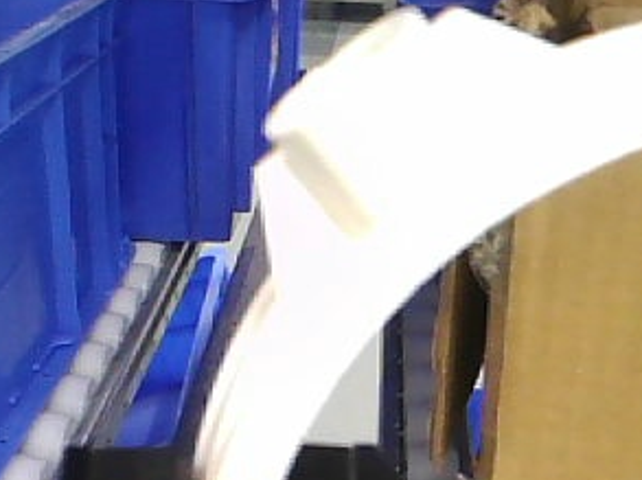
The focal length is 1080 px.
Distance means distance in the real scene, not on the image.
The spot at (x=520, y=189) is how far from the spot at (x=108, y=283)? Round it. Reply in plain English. Roughly 53 cm.
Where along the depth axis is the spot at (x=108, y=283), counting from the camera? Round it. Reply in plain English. 60 cm, roughly.
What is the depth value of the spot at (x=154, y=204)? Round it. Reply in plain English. 67 cm, roughly.
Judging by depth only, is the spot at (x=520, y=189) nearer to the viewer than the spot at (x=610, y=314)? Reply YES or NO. YES
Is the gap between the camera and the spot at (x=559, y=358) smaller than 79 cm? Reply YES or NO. YES
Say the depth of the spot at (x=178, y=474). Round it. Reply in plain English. I'd estimate 10 cm.
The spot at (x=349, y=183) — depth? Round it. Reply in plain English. About 9 cm.
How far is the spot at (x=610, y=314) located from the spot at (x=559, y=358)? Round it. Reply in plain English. Best guess: 2 cm.
